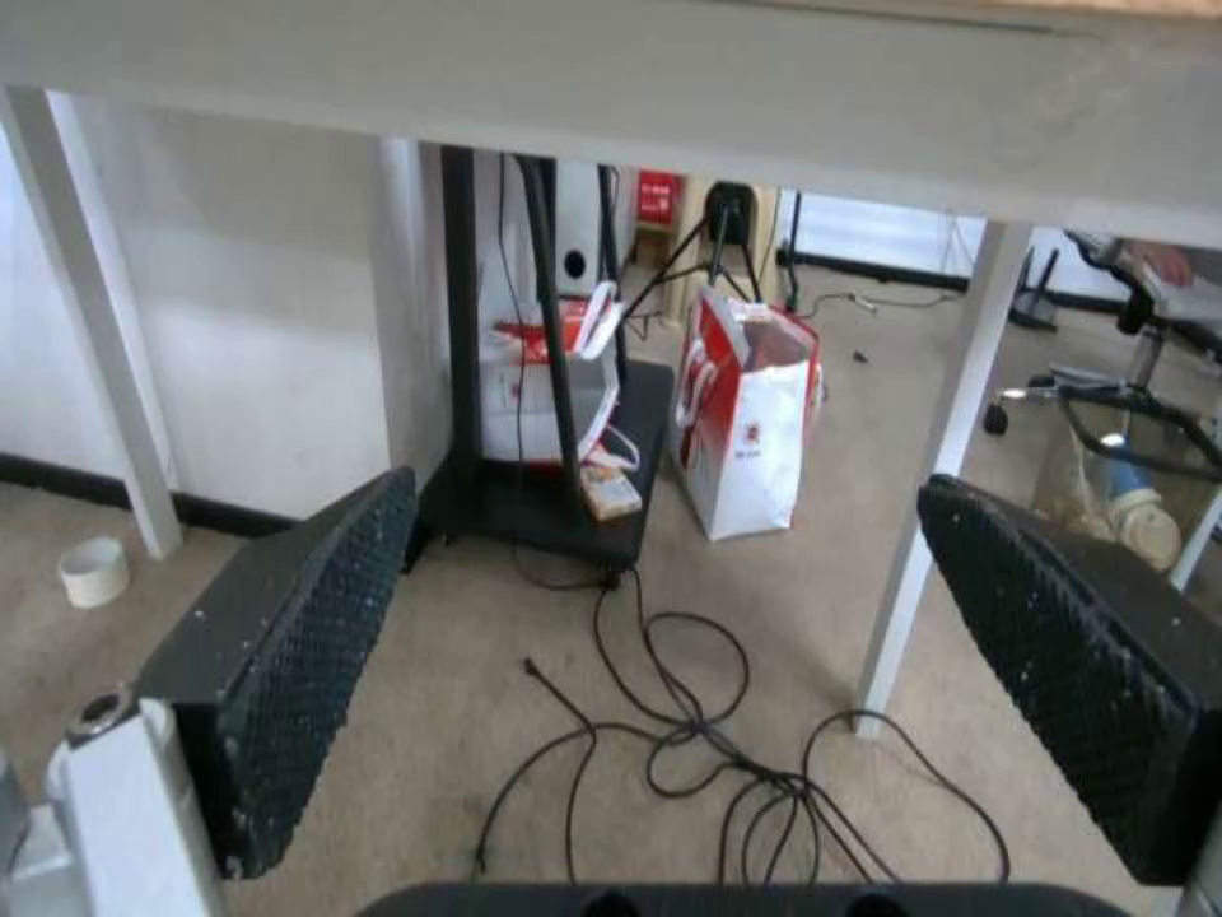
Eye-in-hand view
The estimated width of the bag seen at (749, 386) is 27.7 centimetres.
